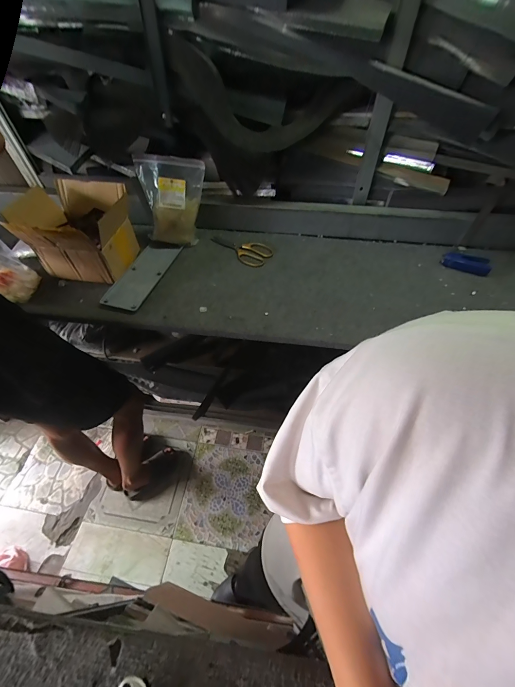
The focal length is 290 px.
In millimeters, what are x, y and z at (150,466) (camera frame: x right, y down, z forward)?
(-471, 542, 1252)

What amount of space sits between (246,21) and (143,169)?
384 mm

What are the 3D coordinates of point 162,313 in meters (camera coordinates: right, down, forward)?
(-0.231, -0.071, 0.696)

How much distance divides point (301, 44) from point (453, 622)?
3.074 ft

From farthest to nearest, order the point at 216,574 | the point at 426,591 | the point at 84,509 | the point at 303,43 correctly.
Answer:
1. the point at 84,509
2. the point at 216,574
3. the point at 303,43
4. the point at 426,591

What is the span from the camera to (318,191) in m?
0.886

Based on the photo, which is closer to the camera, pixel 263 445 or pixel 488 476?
pixel 488 476

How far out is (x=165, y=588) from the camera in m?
0.769

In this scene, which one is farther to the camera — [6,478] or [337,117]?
[6,478]

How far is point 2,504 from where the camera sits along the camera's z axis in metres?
1.222

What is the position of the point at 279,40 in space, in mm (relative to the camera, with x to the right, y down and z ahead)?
(47, -670, 657)

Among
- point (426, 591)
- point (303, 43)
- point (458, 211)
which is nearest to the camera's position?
point (426, 591)

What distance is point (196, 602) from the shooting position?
2.449 ft

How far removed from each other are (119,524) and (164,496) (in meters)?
0.198

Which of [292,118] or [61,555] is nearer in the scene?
[292,118]

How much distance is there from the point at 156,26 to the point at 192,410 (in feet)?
4.130

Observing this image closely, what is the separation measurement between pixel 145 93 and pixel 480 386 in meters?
0.945

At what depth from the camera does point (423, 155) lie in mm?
774

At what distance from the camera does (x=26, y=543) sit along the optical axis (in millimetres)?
1127

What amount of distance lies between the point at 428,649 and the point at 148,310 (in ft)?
2.275

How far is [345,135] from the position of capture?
77.0 centimetres

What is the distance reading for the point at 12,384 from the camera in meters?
0.537

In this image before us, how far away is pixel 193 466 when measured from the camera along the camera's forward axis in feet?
4.377
